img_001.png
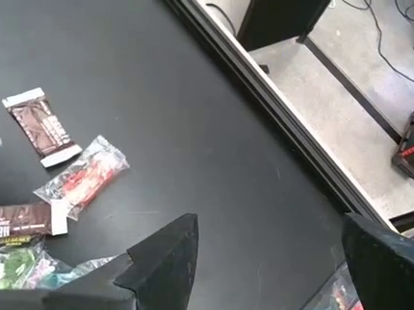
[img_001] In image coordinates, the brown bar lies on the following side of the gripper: left.
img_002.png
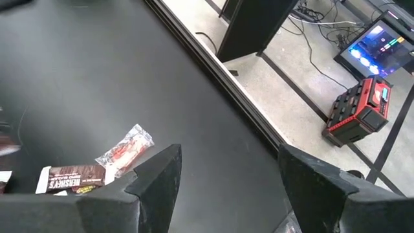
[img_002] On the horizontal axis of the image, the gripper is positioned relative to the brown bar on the right.
